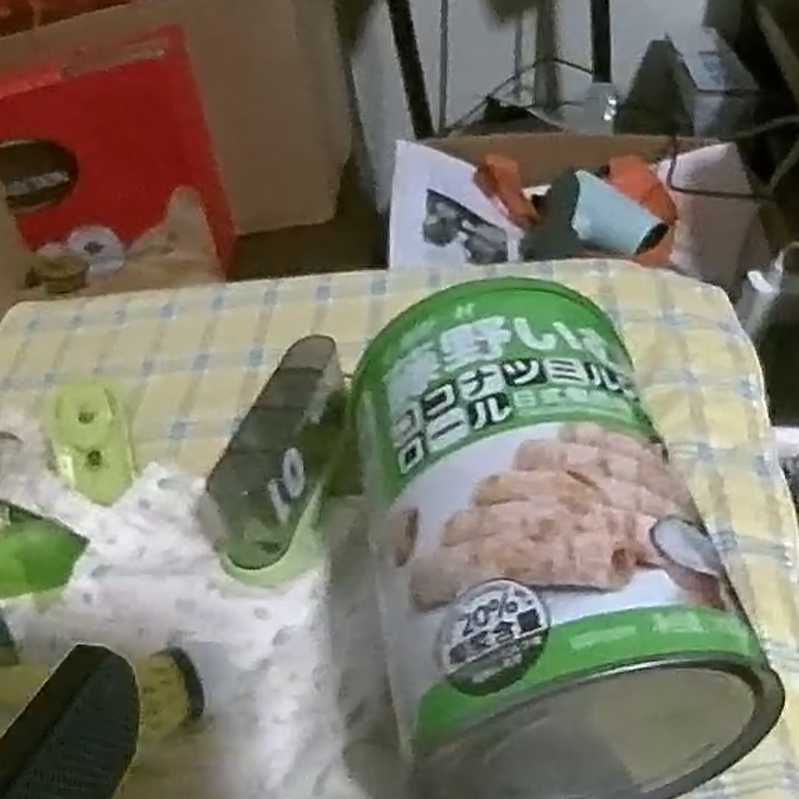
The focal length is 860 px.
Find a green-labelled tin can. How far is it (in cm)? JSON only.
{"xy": [572, 653], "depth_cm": 17.4}
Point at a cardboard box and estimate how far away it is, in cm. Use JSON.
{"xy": [263, 38], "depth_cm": 69.1}
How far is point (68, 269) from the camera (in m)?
0.727
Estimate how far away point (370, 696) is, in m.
0.258
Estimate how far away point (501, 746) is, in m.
0.192
